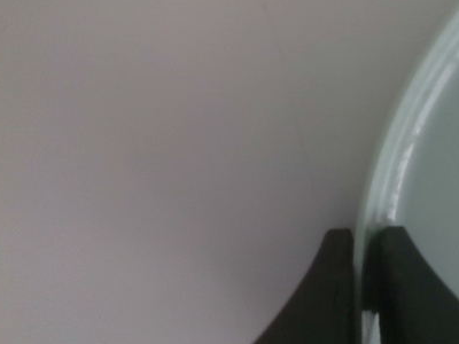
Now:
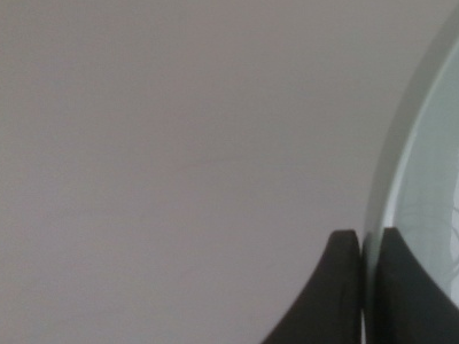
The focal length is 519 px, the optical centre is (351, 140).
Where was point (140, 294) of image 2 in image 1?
out of view
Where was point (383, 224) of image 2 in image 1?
moved
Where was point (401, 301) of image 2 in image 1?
on the gripper
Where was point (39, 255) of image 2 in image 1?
out of view
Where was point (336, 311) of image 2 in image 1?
on the gripper
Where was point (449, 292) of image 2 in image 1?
on the gripper
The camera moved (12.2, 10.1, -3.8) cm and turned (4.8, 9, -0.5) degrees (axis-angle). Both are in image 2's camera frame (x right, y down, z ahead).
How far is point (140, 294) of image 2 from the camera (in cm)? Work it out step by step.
In image 1: out of view, so can't triangulate
Depth by eye: about 19.8 cm
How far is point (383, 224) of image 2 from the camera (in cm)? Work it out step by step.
In image 1: it moved, so can't triangulate
Depth by eye: about 14.1 cm
